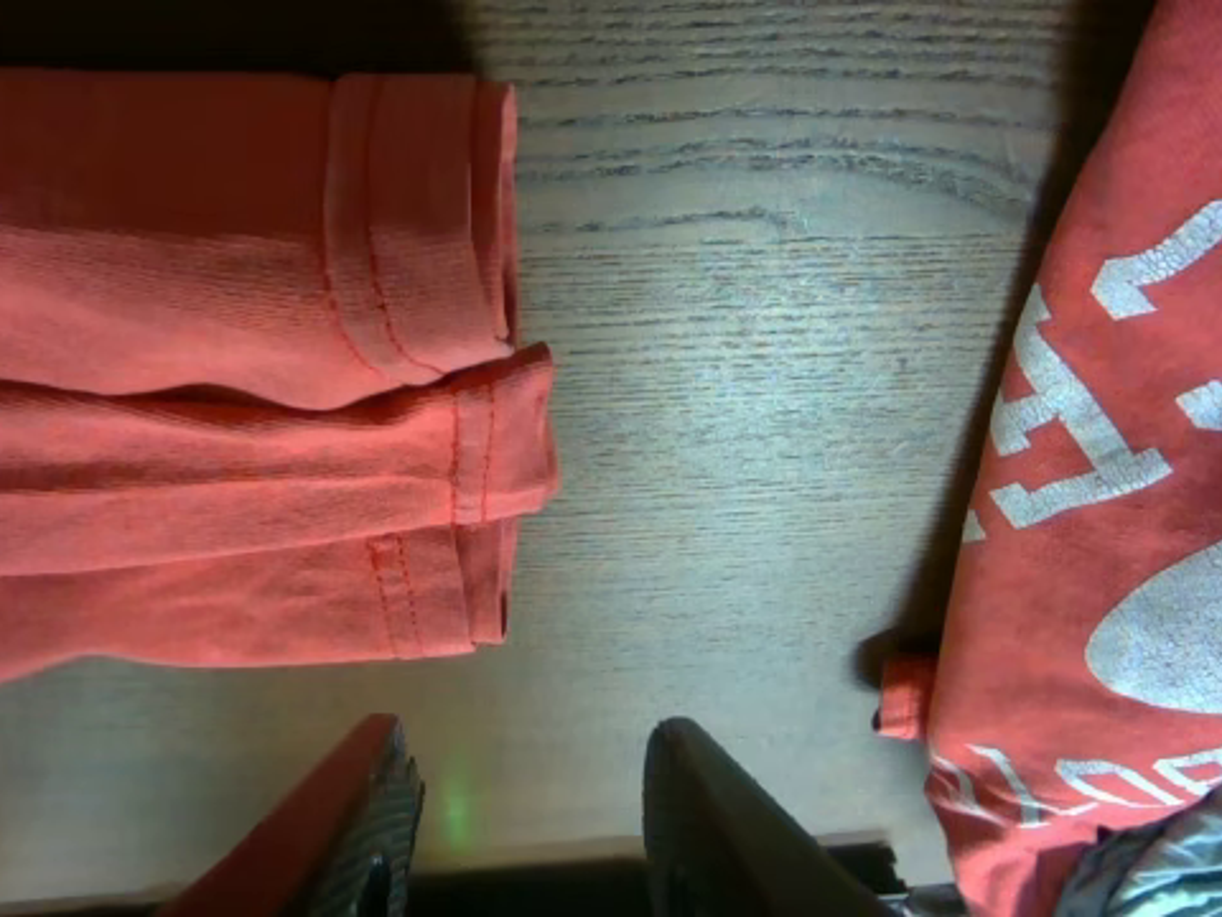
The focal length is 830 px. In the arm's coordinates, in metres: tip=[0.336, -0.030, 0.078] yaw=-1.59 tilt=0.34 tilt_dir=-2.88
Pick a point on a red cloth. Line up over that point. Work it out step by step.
Red cloth: pixel (133, 396)
Spot straight below the gripper: (492, 423)
Offset right in the image ≈ -0.059 m
Offset up in the image ≈ 0.006 m
Image right, in the arm's axes = (cos(yaw), sin(yaw)) = (cos(-1.59), sin(-1.59)) = (-0.019, -1.000)
Image up, in the arm's axes = (-sin(yaw), cos(yaw)) = (1.000, -0.019)
Move = offset right × image right + offset up × image up = -0.059 × (-0.019, -1.000) + 0.006 × (1.000, -0.019) = (0.007, 0.059) m
New position = tip + move = (0.336, -0.030) + (0.007, 0.059) = (0.343, 0.029) m
Distance to move = √(0.007² + 0.059²) = 0.059 m
Lined up already (within 0.02 m)? 0.059 ≥ 0.02, so no
